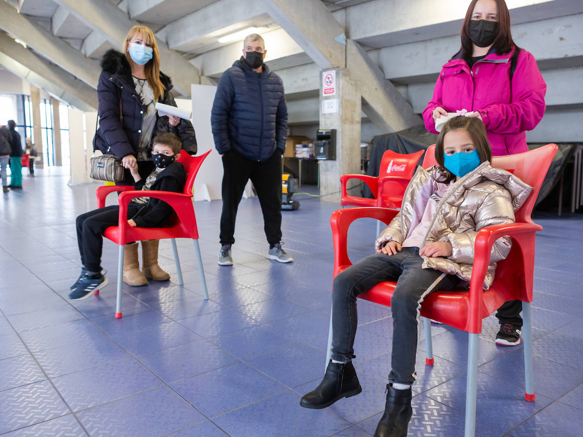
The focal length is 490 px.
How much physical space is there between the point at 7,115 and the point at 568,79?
2205 centimetres

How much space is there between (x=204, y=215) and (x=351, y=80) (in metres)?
3.19

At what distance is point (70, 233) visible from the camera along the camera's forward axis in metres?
4.61

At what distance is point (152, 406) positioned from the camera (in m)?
1.50

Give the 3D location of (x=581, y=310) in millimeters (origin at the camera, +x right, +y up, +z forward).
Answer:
(1440, -457, 2431)

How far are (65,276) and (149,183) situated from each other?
3.11 ft

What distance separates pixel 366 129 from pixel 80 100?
894 centimetres

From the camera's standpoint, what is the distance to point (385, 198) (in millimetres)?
3470

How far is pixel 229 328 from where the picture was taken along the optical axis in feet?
7.13

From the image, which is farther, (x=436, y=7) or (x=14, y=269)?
(x=436, y=7)

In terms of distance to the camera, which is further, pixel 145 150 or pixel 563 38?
pixel 563 38

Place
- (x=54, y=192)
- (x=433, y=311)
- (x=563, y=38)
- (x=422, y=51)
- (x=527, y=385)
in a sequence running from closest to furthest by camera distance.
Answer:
1. (x=433, y=311)
2. (x=527, y=385)
3. (x=563, y=38)
4. (x=422, y=51)
5. (x=54, y=192)

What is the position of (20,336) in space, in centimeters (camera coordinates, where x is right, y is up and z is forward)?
(-116, -51, 206)

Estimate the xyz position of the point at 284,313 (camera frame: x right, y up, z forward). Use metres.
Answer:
(-0.04, -0.46, 2.38)

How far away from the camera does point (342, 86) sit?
7.24 m

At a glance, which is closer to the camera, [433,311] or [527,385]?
[433,311]

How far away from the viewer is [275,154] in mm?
3523

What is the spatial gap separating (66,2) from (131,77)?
19.7 ft

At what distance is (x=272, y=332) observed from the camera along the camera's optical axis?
2.13 metres

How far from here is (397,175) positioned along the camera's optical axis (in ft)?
11.7

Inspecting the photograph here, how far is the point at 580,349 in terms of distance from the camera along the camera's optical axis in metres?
1.95

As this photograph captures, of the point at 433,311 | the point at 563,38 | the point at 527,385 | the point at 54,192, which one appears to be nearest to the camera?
the point at 433,311

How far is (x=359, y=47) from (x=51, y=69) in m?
10.1
